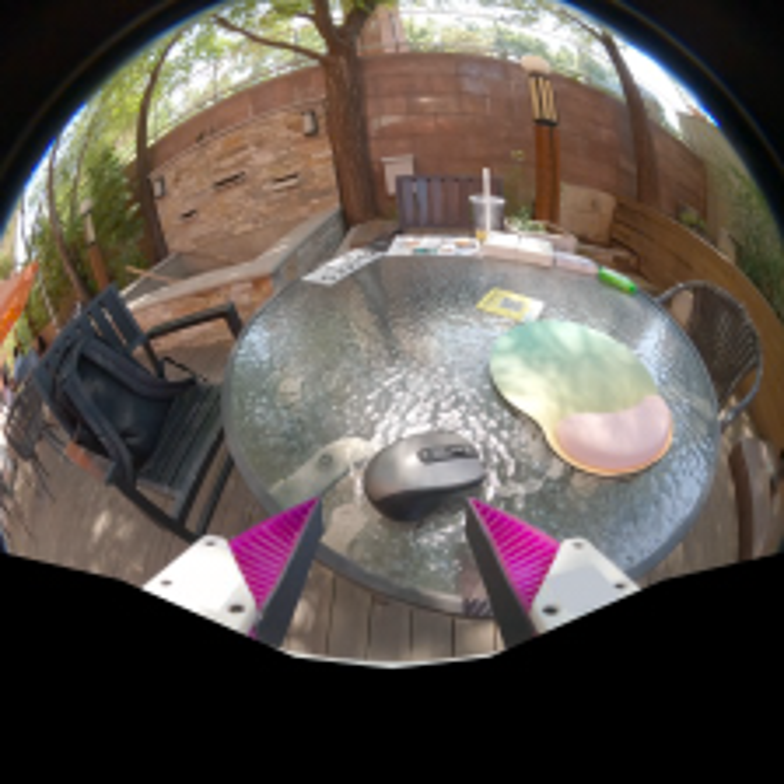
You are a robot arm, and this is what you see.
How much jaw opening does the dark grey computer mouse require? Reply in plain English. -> Looks like 5.2 centimeters.
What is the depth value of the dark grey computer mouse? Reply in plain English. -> Close to 20.7 centimeters.
